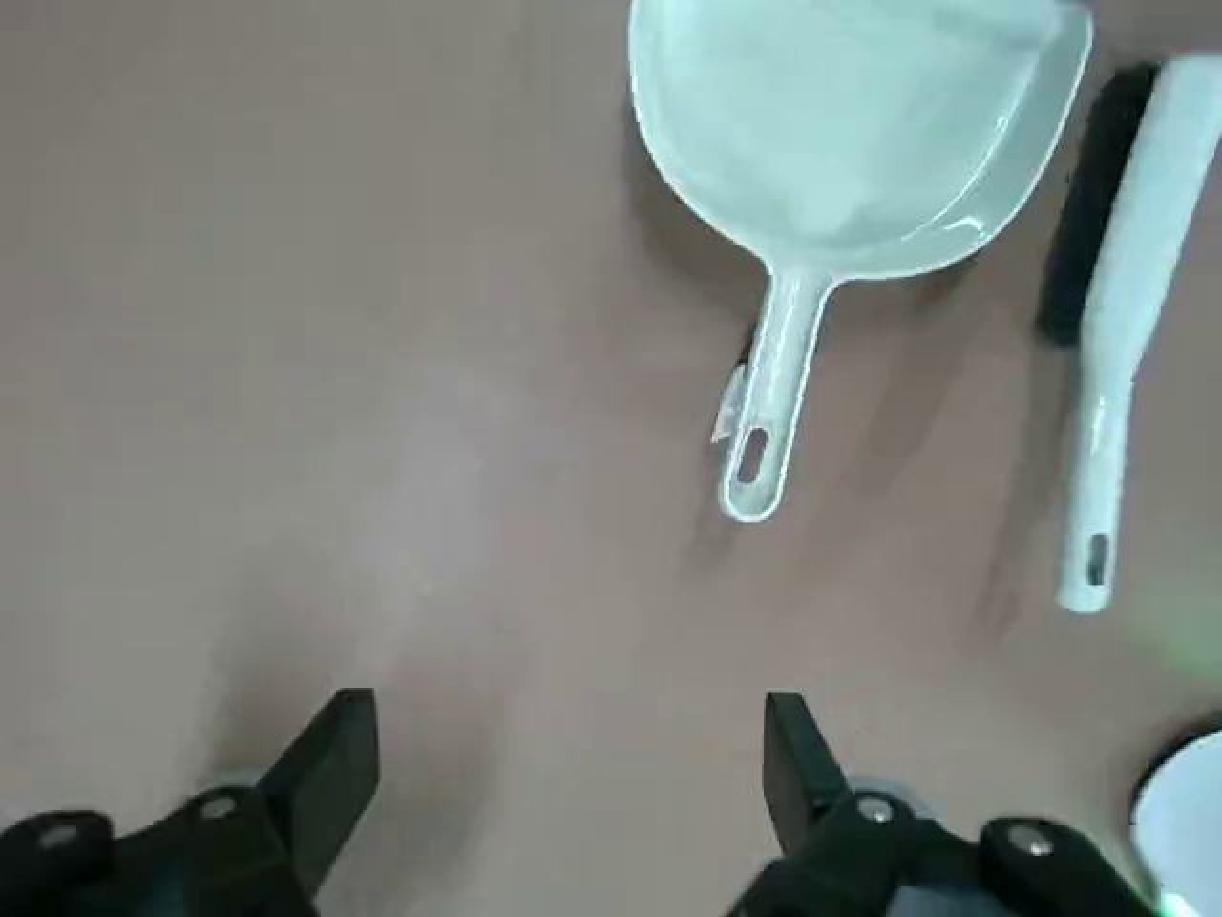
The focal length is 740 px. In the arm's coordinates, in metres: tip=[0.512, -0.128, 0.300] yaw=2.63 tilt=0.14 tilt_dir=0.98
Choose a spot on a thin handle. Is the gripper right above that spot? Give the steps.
Thin handle: at (778, 367)
Going straight down, the gripper lands at: (613, 422)
Offset right in the picture ≈ 0.084 m
Offset up in the picture ≈ 0.042 m
Picture right, in the arm's axes = (cos(yaw), sin(yaw)) = (cos(2.63), sin(2.63)) = (-0.872, 0.490)
Picture up, in the arm's axes = (-sin(yaw), cos(yaw)) = (-0.490, -0.872)
Move = offset right * picture right + offset up * picture up = 0.084 * (-0.872, 0.490) + 0.042 * (-0.490, -0.872) = (-0.094, 0.005) m
New position = tip + move = (0.512, -0.128) + (-0.094, 0.005) = (0.418, -0.123) m
Distance to move = sqrt((-0.094)^2 + 0.005^2) = 0.094 m
Lined up (within 0.02 m)? 0.094 >= 0.02, so no
